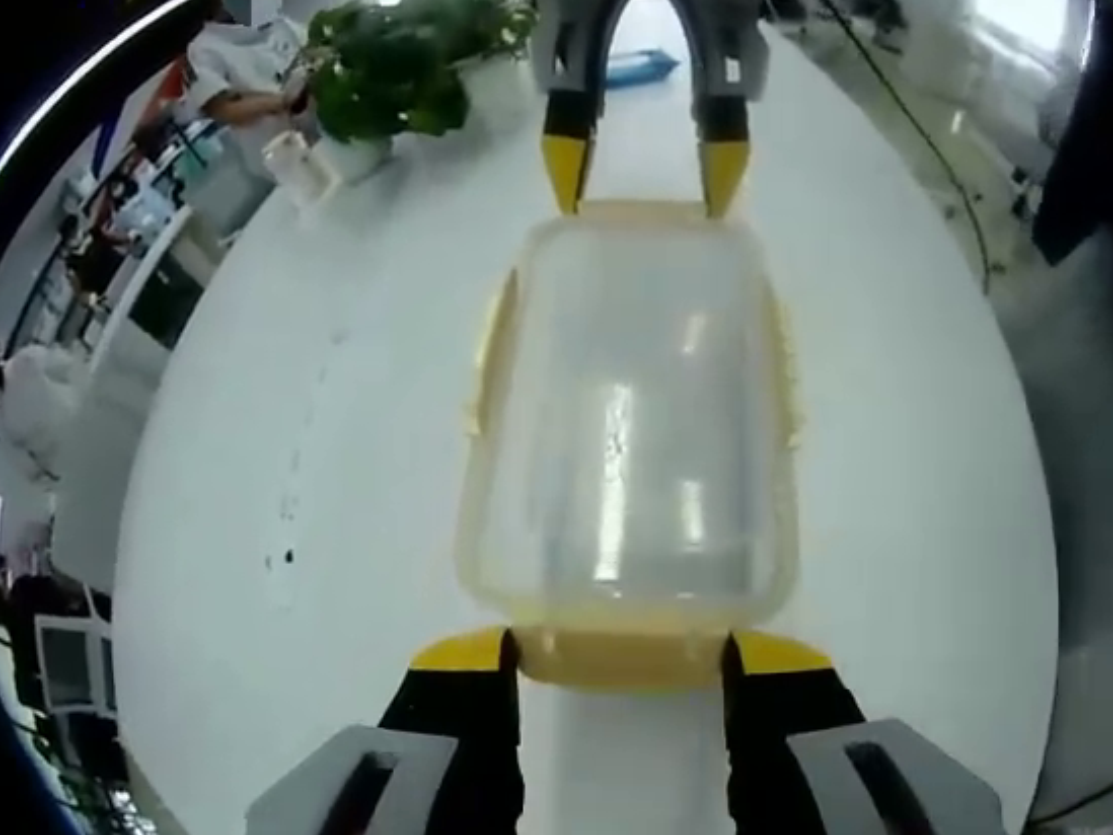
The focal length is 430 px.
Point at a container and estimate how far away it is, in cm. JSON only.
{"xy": [629, 511], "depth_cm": 18.6}
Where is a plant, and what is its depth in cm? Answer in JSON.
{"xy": [416, 96], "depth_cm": 36.0}
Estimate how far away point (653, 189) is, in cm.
35.9
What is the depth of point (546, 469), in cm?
19.4
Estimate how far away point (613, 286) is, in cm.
22.6
